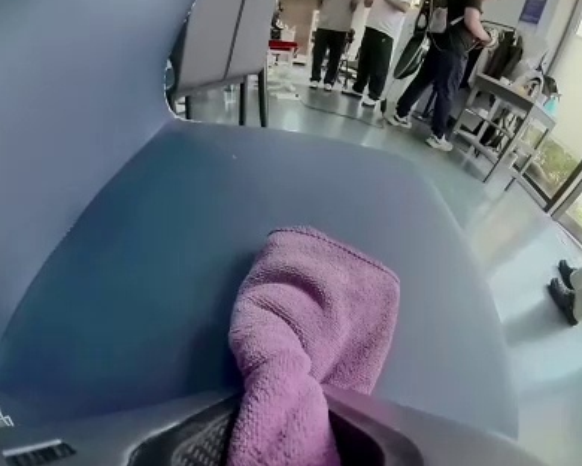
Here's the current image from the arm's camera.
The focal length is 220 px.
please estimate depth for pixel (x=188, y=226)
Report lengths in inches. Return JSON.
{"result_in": 6}
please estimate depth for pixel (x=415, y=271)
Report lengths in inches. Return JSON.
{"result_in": 7}
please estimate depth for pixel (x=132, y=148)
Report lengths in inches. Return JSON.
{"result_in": 8}
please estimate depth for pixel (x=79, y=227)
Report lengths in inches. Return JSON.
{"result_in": 6}
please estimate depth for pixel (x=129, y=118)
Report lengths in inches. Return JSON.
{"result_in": 8}
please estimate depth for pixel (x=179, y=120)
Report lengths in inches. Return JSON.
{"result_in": 11}
